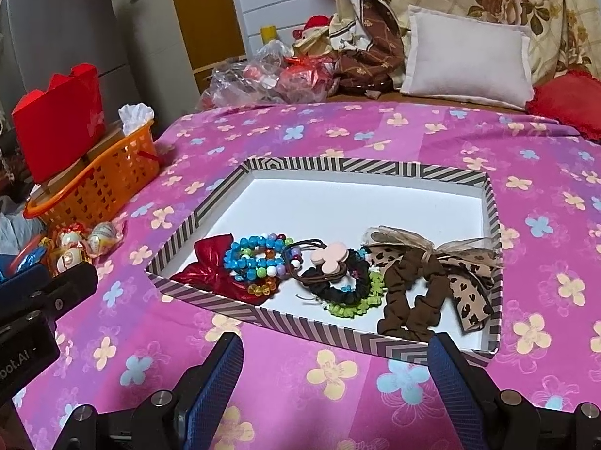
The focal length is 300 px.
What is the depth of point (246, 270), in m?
0.27
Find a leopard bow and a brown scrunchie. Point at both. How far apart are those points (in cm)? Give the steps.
Leopard bow: pixel (469, 264), depth ~ 20.9 cm
Brown scrunchie: pixel (401, 321), depth ~ 21.8 cm
Gap in the image plane ~ 6.7 cm
Depth gap = 21.8 - 20.9 = 0.9 cm
Total distance = sqrt(gap in the image plane**2 + depth gap**2) = sqrt(6.7**2 + 0.9**2) = 6.8 cm
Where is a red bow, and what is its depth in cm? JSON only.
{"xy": [207, 275], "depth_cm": 27.7}
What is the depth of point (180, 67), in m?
1.17
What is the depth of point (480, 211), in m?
0.31
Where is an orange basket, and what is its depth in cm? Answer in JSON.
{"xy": [127, 165], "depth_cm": 46.9}
